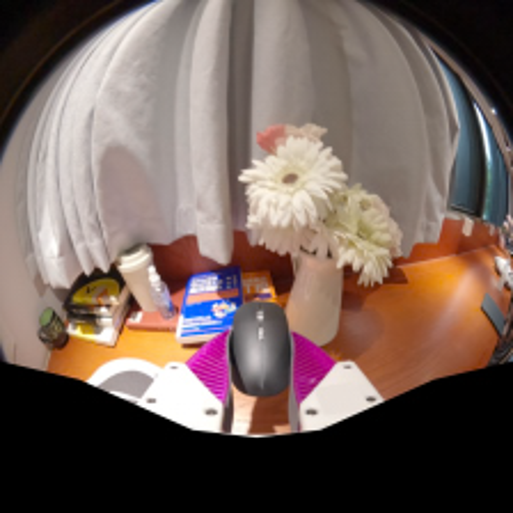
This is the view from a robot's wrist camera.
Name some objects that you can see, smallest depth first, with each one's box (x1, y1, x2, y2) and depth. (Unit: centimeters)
1. white flower: [240, 137, 348, 231], 19.6 cm
2. white flower: [307, 186, 401, 286], 22.6 cm
3. pink flower: [256, 124, 286, 153], 23.2 cm
4. white vase: [286, 252, 344, 346], 33.8 cm
5. white paper cup: [117, 245, 156, 311], 35.6 cm
6. clear plastic bottle: [149, 266, 176, 318], 38.7 cm
7. orange book: [126, 305, 179, 332], 41.5 cm
8. blue book: [176, 266, 243, 344], 42.4 cm
9. orange book: [243, 270, 277, 302], 50.2 cm

